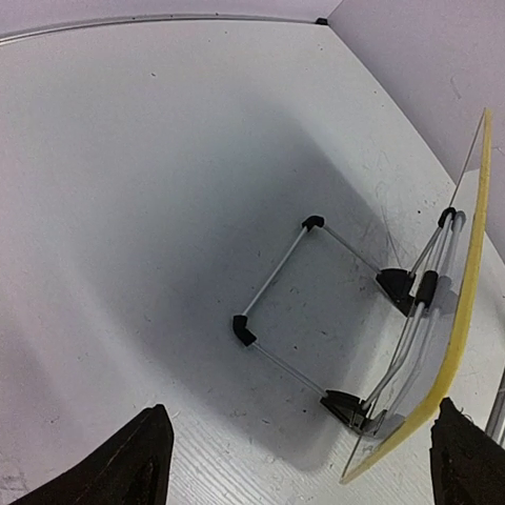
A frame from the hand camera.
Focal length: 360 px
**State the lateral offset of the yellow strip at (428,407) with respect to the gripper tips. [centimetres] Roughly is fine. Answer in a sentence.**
Measured left/right from the fingertips, the yellow strip at (428,407) sits 4 centimetres to the right.

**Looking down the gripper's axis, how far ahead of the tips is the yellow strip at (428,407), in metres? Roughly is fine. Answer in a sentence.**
Along where the gripper points, the separation between its tips and the yellow strip at (428,407) is 0.01 metres.

